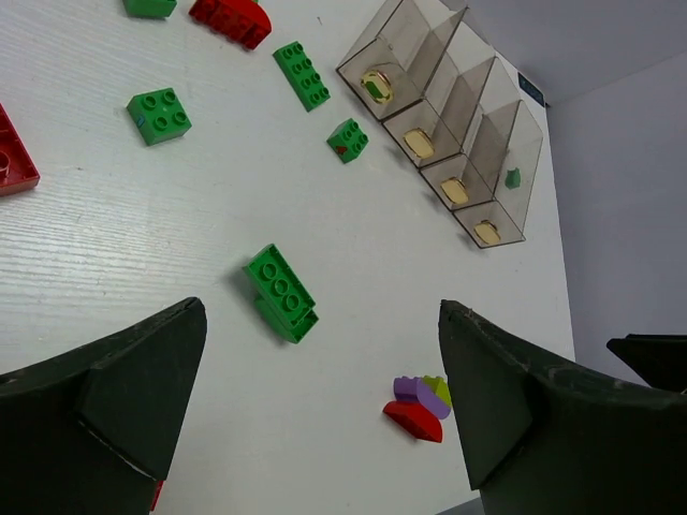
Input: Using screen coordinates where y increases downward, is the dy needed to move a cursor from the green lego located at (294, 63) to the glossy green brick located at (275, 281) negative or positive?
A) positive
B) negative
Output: A
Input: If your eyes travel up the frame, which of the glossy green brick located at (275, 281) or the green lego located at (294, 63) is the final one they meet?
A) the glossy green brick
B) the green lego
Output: B
